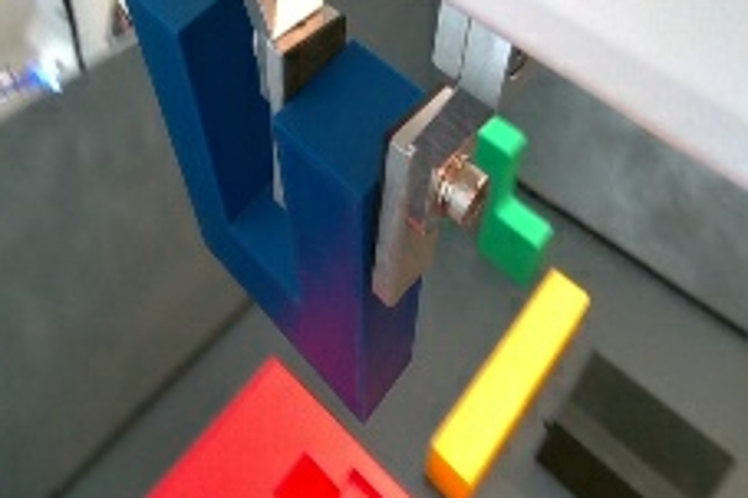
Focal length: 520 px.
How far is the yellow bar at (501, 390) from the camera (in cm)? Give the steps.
Actual size ~ 19.9 cm
Edges: (438, 486), (572, 286)
Size in pixels = sqrt((572 - 438)**2 + (486 - 286)**2) = 241 px
Depth = focal length * actual size / size in pixels = 520 * 19.9 / 241 = 42.9 cm
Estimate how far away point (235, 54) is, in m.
0.17
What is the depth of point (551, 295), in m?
0.48
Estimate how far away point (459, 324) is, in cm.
50.8
